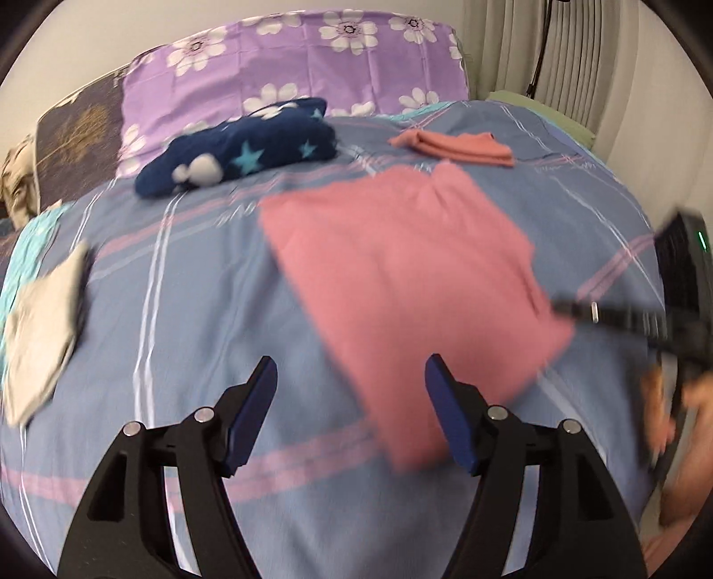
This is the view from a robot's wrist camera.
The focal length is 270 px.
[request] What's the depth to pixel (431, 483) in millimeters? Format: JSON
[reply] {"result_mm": 129}
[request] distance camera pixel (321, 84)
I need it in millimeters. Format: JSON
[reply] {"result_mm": 792}
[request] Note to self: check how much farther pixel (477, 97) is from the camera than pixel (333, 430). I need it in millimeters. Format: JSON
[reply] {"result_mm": 909}
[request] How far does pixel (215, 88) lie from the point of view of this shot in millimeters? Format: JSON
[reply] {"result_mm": 672}
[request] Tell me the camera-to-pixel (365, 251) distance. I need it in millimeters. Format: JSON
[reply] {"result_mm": 248}
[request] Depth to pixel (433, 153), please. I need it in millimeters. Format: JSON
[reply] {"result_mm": 385}
